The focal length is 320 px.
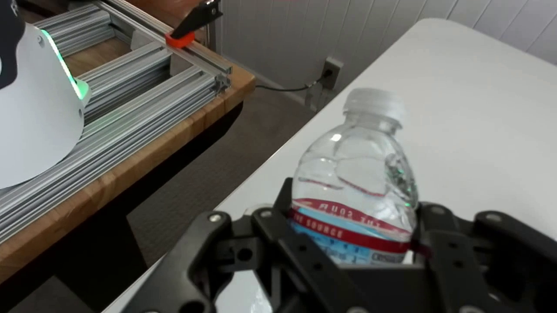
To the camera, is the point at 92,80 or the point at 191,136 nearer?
the point at 92,80

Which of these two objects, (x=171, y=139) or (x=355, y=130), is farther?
(x=171, y=139)

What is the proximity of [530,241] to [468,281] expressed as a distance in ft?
0.143

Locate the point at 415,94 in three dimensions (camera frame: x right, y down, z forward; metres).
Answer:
(0.195, -0.094, 0.461)

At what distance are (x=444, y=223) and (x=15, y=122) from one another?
12.60 inches

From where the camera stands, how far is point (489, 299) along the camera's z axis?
2.86 inches

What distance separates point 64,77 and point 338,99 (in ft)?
1.031

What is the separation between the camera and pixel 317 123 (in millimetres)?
392

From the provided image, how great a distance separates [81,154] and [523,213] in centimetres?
47.3

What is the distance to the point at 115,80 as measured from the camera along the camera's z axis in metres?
0.393

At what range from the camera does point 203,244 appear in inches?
4.05

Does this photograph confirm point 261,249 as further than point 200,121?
No

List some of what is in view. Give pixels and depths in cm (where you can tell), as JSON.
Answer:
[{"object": "dark cable", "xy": [283, 89]}, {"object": "whitish cap", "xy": [375, 103], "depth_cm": 13.5}, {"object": "red-and-blue label", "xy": [348, 228], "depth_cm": 12.1}]

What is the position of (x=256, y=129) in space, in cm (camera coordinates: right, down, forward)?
(-11.6, -14.2, 153.1)

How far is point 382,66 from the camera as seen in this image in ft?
1.616

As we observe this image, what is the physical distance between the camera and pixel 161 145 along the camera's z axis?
393 millimetres

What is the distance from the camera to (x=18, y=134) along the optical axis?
27.0 centimetres

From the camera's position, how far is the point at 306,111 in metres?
1.659
